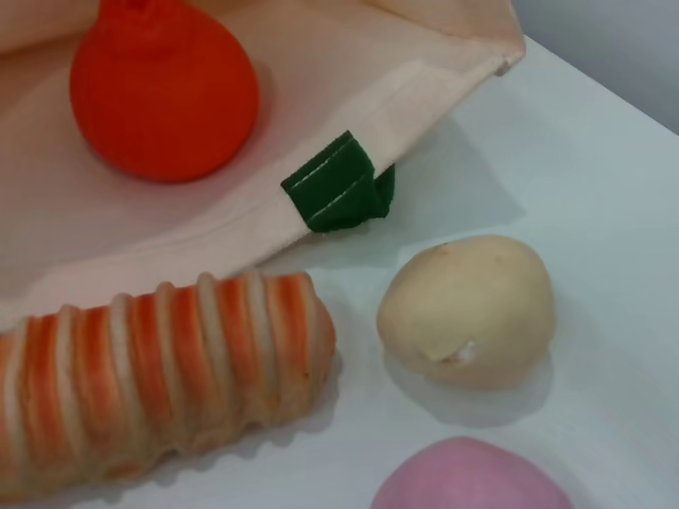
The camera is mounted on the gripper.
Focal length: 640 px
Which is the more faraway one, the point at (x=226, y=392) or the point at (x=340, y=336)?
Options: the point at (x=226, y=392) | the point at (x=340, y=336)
the point at (x=340, y=336)
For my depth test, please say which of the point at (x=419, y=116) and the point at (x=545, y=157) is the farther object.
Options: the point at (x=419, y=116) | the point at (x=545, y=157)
the point at (x=545, y=157)
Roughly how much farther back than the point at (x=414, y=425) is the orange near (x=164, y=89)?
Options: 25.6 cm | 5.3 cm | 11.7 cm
5.3 cm
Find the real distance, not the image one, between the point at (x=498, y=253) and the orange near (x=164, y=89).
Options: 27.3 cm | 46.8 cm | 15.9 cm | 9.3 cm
15.9 cm
